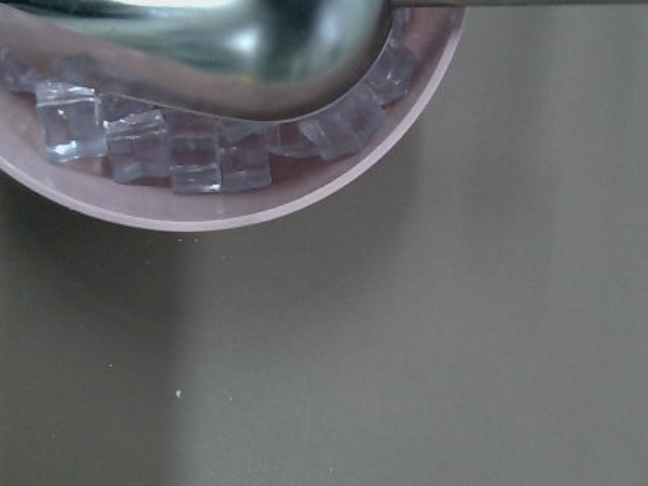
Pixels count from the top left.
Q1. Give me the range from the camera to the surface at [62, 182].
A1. 0.251 m

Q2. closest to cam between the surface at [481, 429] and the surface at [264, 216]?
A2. The surface at [264, 216]

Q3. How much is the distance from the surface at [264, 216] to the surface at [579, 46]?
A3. 0.199 m

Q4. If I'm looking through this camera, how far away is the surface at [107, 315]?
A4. 0.331 m

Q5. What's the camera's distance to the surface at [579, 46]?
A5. 0.339 m

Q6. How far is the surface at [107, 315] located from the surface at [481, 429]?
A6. 0.193 m

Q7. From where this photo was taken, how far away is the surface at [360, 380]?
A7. 0.337 m

